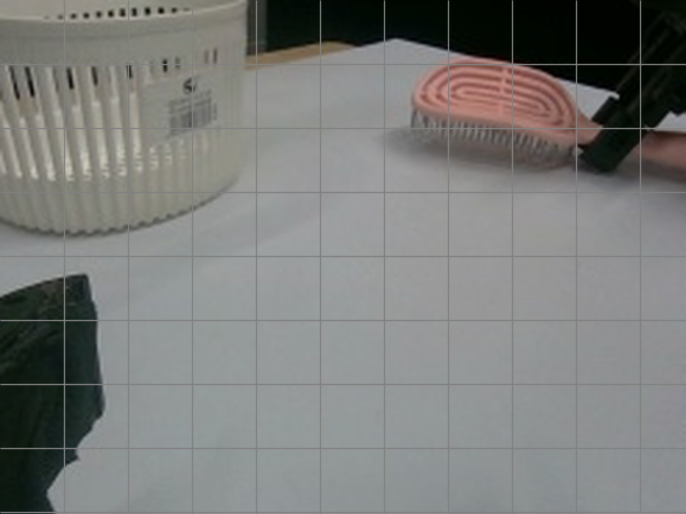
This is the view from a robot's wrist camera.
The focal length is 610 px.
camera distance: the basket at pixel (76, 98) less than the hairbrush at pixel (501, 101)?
yes
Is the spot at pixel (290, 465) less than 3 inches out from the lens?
no
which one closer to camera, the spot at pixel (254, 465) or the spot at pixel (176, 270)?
the spot at pixel (254, 465)
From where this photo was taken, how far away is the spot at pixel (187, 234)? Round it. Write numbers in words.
twelve inches
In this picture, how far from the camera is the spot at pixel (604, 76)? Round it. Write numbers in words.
twenty-nine inches
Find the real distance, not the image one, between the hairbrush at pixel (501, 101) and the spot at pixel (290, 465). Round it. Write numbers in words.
thirteen inches
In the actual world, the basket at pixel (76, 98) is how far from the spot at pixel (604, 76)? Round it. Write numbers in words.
twenty-six inches
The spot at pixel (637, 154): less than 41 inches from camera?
yes
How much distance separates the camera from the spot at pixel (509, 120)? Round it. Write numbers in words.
sixteen inches
